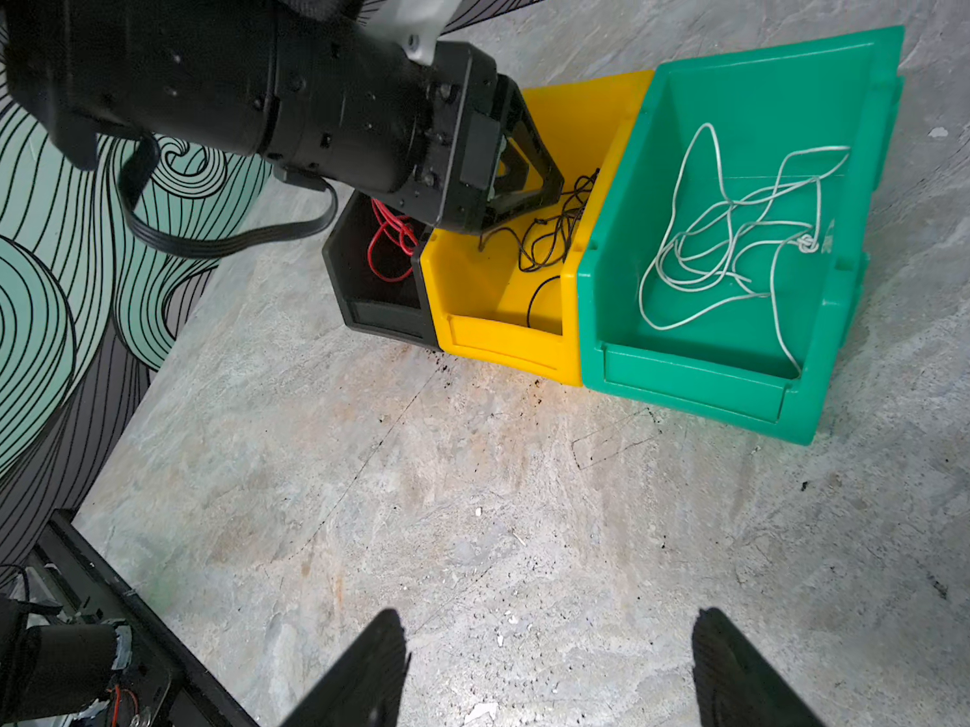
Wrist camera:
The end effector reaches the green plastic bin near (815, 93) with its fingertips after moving 14.4 cm right, 11.1 cm up and 20.4 cm forward.
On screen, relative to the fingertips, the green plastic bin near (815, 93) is higher.
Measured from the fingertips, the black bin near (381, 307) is 30.6 cm away.
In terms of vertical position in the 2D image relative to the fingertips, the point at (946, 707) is further down.
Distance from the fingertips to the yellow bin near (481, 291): 27.0 cm.
